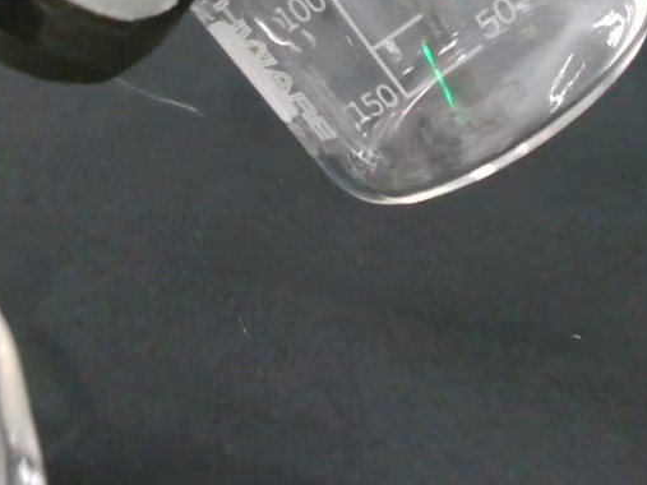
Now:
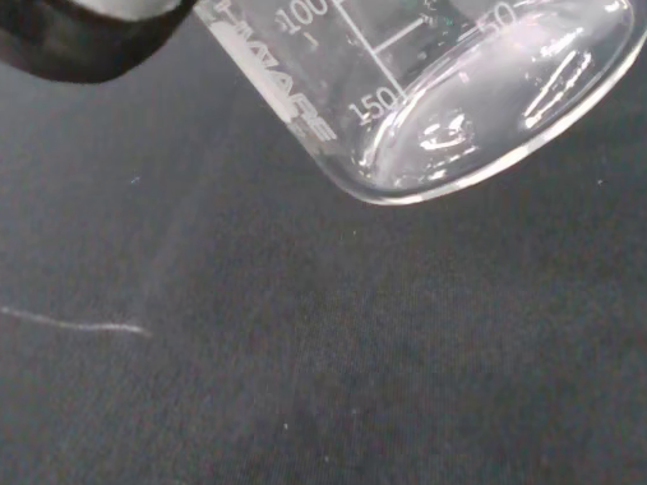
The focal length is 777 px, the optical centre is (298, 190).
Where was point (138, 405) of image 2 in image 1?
[196, 143]
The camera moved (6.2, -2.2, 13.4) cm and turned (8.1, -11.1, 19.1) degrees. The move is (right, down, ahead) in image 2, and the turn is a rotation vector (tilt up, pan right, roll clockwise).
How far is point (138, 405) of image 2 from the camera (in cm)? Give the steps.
Same point in image 1: (196, 143)
Lens distortion: small
Corrected for the turn = (196, 143) rotated by (-8.1, 11.1, -19.1) degrees = (353, 262)
Parallax in x = 353 - 138 = 215 px
Pixels from centre = 353 - 298 = 55 px
Depth = (focal length × move right - pixels from centre × move ahead) / parallax = (777 × 6.2 - 55 × 13.4) / 215 = (4817.4 - 737) / 215 = 4080.4 / 215 = 19.0 cm
